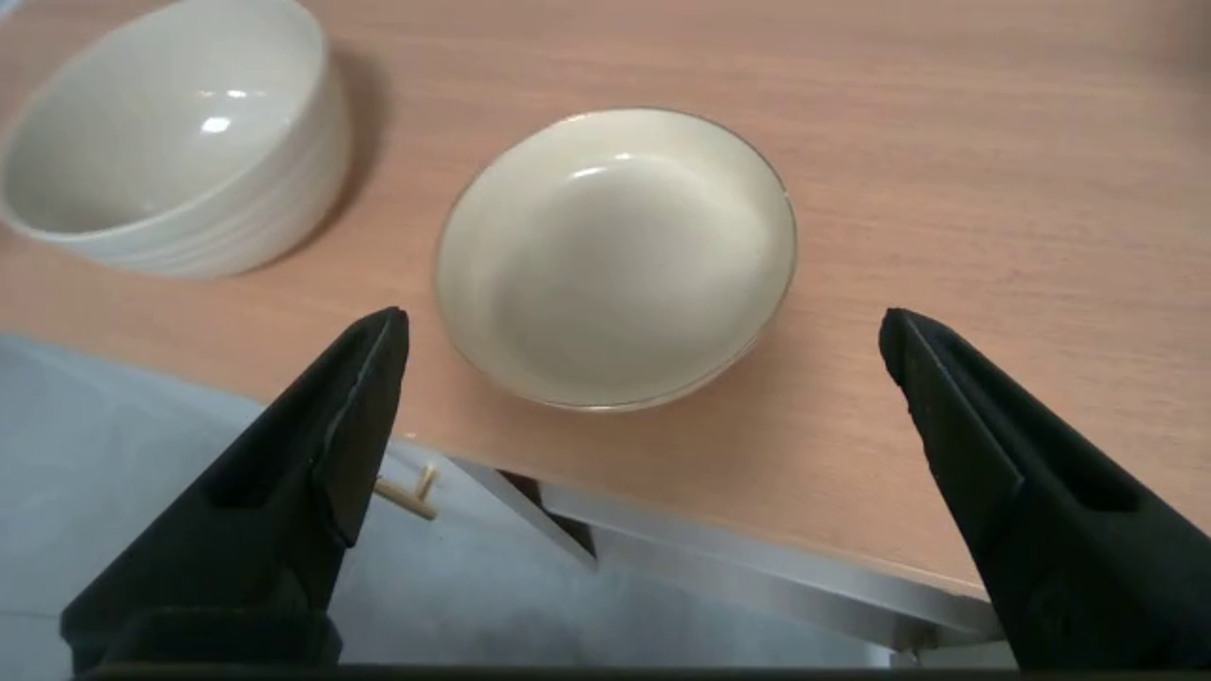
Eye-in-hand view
Q1. How wide is the bowl at pixel 615,248, so I know how far to open the claw? Round it.
A1. ~14 cm

